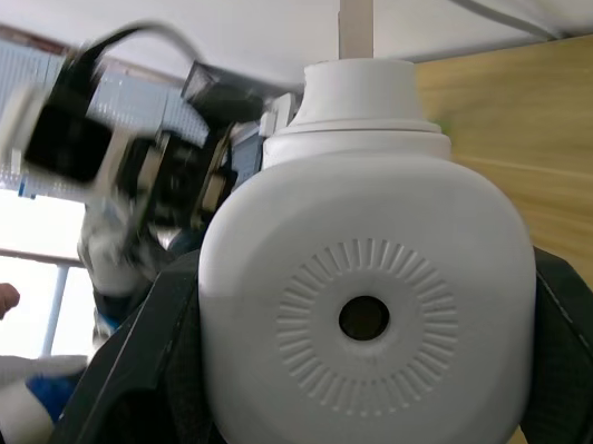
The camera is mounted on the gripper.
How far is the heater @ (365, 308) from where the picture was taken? 0.074 m
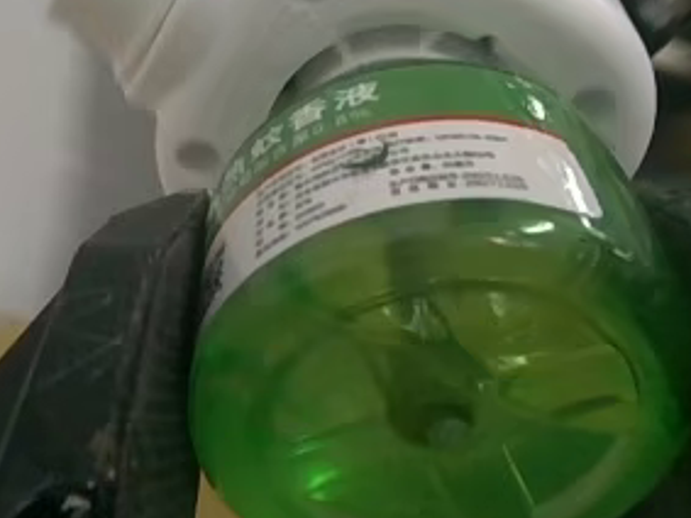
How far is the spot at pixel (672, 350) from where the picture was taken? 0.078 m
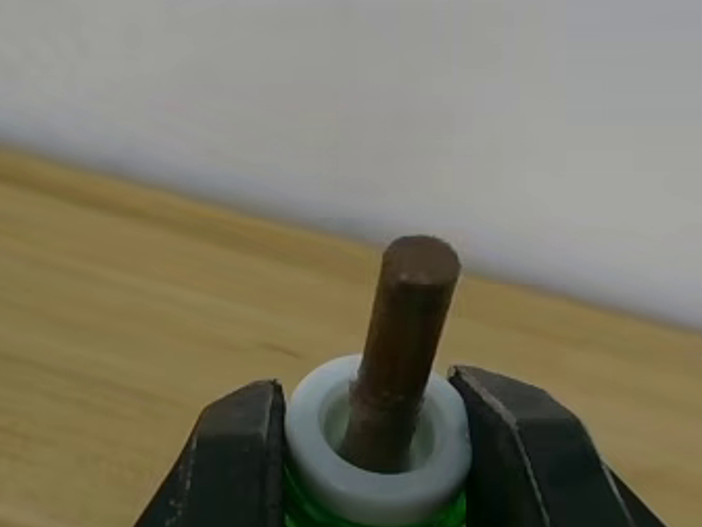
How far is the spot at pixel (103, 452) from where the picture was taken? 0.166 m
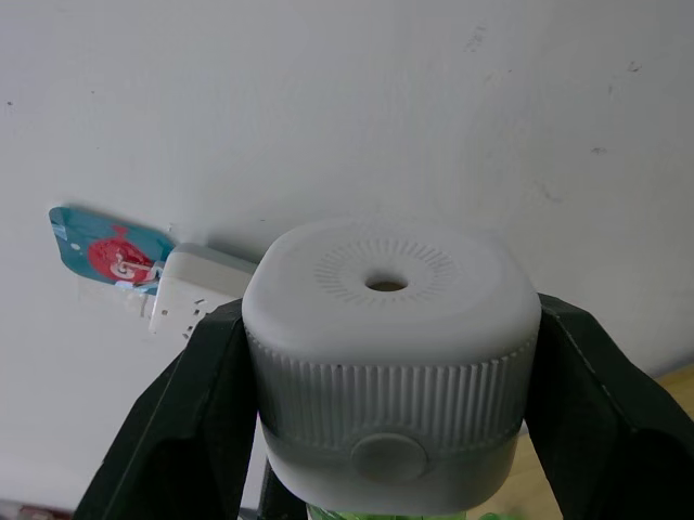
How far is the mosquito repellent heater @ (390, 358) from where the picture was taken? 0.065 m
